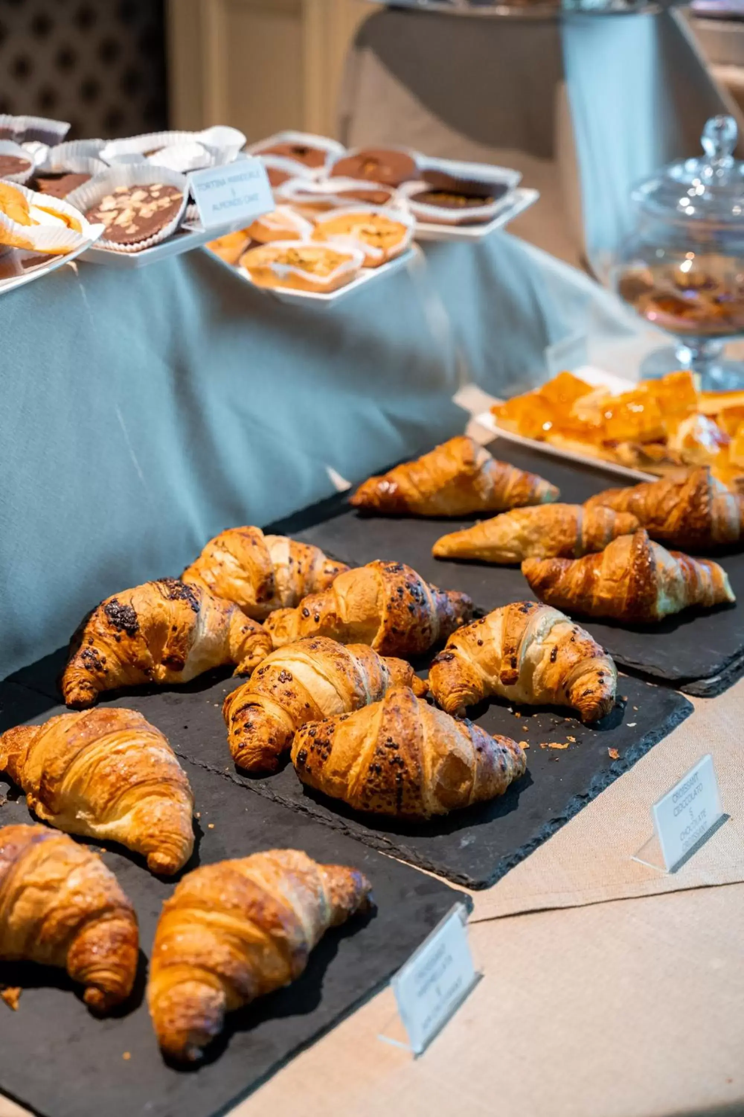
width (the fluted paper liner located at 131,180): 0.09 m.
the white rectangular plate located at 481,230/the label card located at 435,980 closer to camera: The label card.
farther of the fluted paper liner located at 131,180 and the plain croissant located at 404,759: The fluted paper liner.
